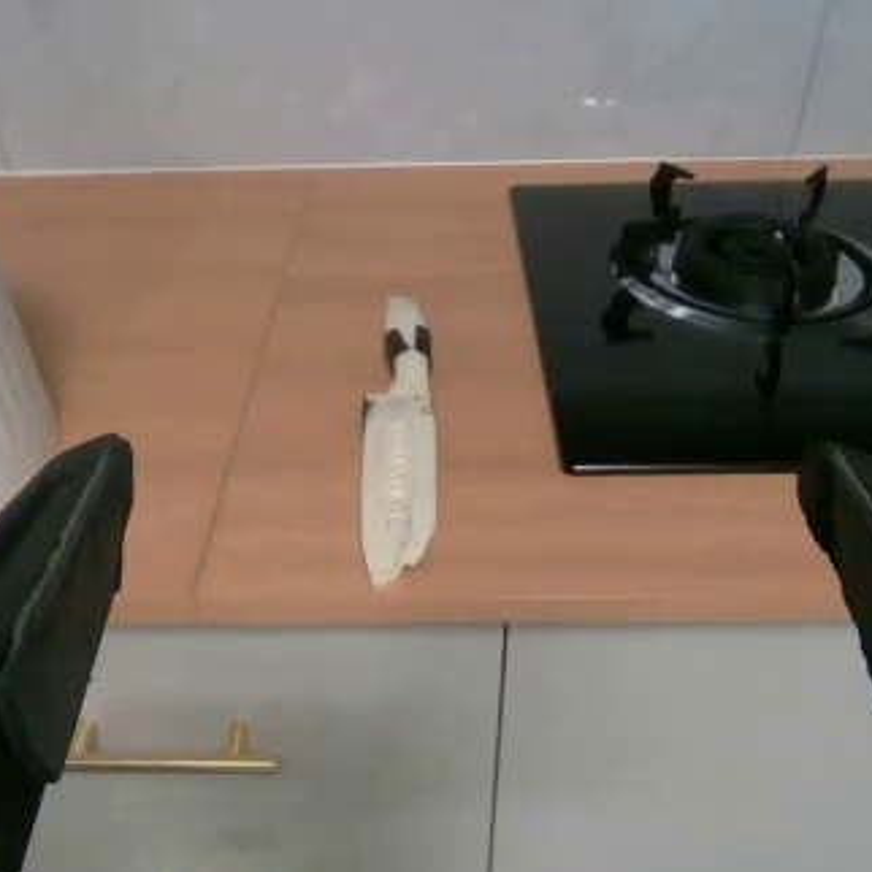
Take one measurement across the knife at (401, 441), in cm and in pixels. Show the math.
Physical size ≈ 4.2 cm
Endpoints: (364, 441), (434, 441)
Apparent size = 434 - 364 = 70 px
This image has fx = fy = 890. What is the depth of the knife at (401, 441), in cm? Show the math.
Distance = focal length * physical size / apparent size = 890 * 4.2 / 70 = 53.4 cm
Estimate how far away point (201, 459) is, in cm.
53.7
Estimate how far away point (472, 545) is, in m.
0.483
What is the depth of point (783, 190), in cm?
82.6
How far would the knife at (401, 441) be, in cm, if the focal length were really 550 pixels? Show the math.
Distance = focal length * physical size / apparent size = 550 * 4.2 / 70 = 33.0 cm
